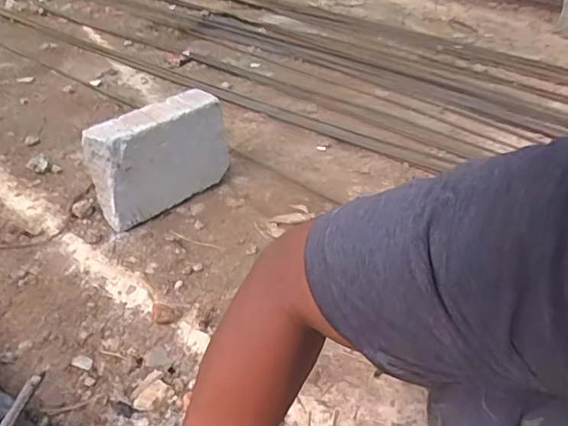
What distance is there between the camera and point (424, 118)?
1.36 m

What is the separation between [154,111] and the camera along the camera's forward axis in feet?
3.32

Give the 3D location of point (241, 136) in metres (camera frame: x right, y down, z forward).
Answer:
(-0.115, -0.205, 1.365)

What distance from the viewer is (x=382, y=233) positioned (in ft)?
0.92

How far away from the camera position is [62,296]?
88.6 cm

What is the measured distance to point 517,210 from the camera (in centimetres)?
20.5

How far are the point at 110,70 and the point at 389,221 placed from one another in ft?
5.22

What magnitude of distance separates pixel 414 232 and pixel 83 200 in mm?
958

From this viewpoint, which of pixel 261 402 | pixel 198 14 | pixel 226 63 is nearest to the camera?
pixel 261 402

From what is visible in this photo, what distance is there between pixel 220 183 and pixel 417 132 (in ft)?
1.72

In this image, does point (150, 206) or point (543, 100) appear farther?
point (543, 100)

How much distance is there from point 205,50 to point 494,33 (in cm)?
108.2

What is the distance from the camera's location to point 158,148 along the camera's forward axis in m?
0.99

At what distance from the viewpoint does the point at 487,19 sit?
6.578 feet

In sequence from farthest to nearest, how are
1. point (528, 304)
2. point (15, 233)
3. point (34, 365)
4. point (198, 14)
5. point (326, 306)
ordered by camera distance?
point (198, 14) > point (15, 233) > point (34, 365) > point (326, 306) > point (528, 304)

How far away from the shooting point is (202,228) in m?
1.03

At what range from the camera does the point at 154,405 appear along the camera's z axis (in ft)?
2.33

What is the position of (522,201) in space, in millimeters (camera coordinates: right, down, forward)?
(96, -4, 205)

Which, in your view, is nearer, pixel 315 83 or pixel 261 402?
pixel 261 402

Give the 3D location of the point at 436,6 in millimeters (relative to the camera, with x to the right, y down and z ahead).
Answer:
(662, -896, 2204)

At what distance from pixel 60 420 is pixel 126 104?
3.198ft

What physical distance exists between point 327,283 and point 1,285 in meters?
0.80
